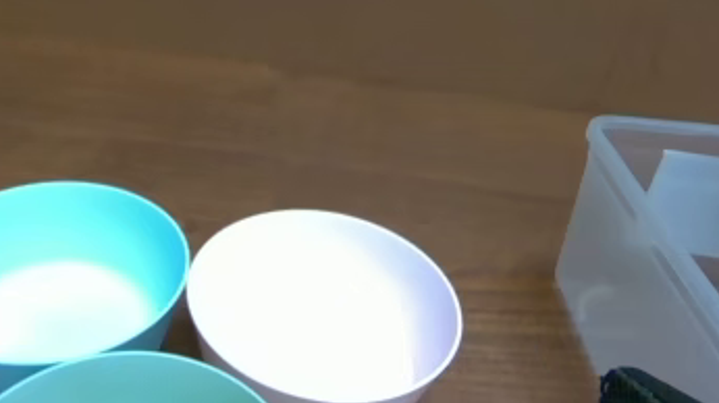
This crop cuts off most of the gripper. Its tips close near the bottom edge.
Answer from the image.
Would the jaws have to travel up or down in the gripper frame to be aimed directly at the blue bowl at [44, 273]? down
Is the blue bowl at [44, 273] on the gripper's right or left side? left
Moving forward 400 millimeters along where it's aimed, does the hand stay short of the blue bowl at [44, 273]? no
